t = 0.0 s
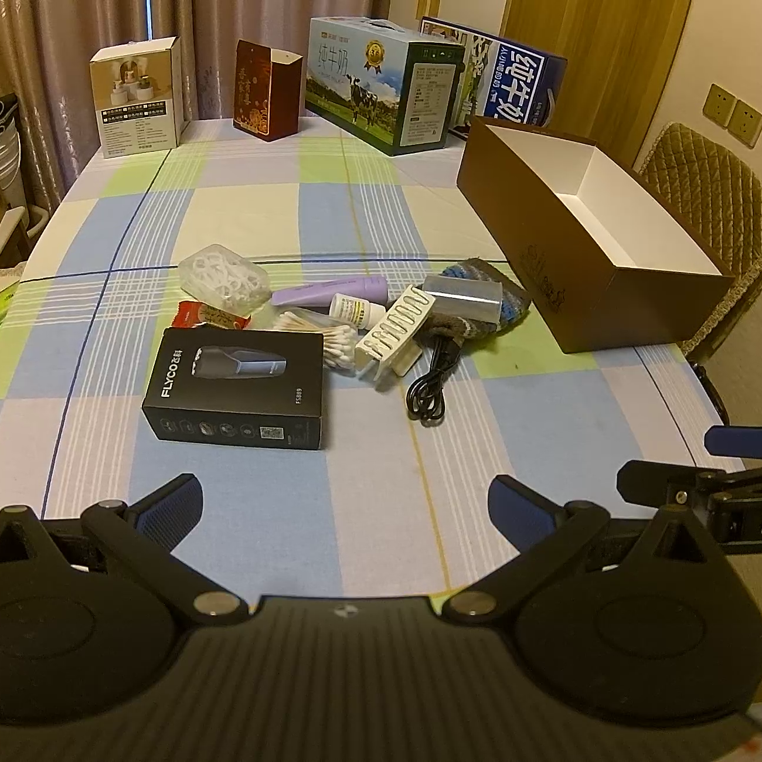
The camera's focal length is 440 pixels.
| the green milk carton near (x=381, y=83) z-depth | 567 millimeters. |
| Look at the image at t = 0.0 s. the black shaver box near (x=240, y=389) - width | 85 millimeters. |
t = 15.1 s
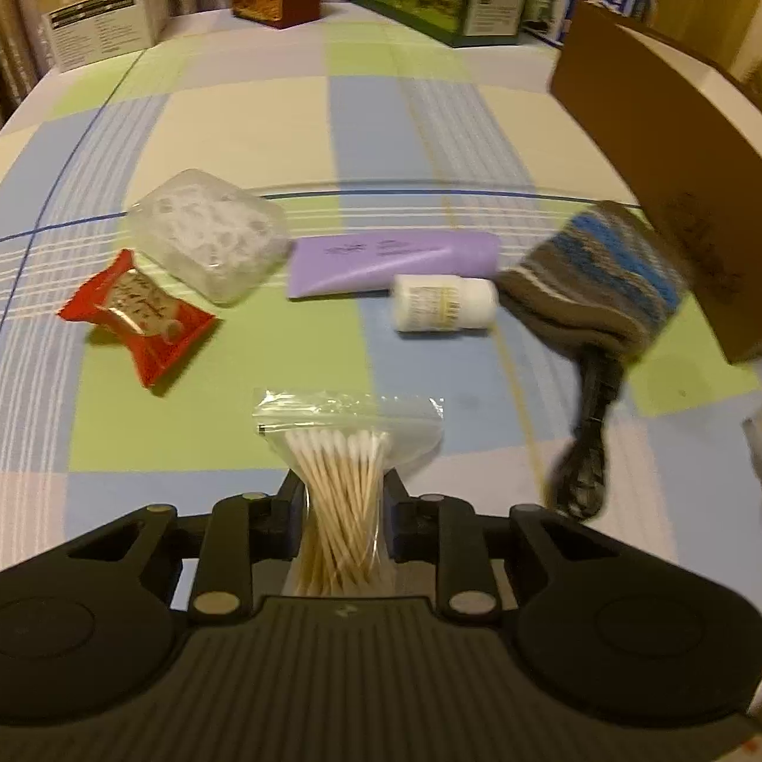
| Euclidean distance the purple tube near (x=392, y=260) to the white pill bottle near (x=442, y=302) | 36 millimeters. |
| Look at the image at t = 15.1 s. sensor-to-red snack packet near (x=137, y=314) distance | 183 millimeters. |
